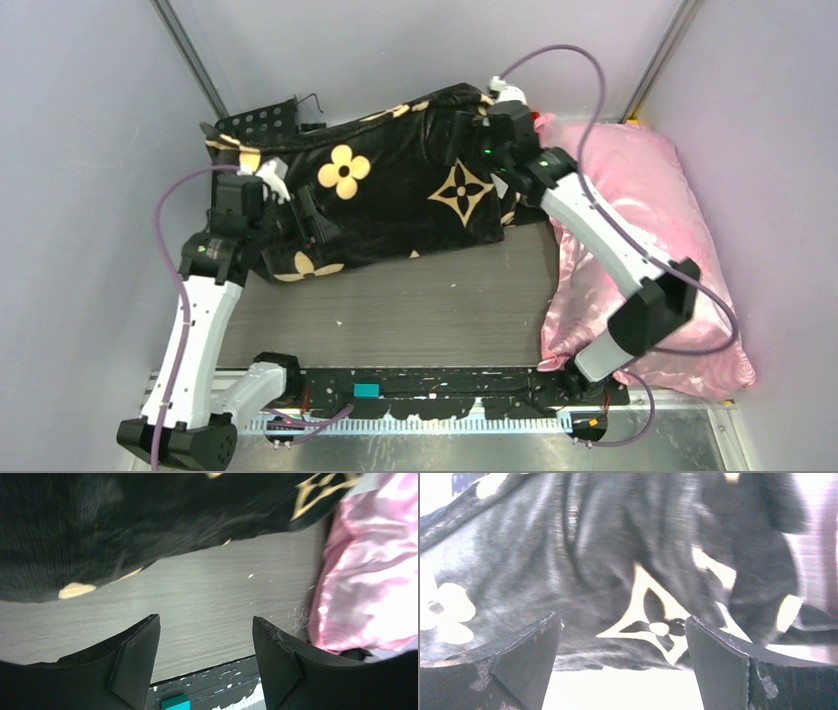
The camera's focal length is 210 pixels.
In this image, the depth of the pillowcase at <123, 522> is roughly 15 cm.
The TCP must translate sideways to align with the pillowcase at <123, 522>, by 6 cm to the left.
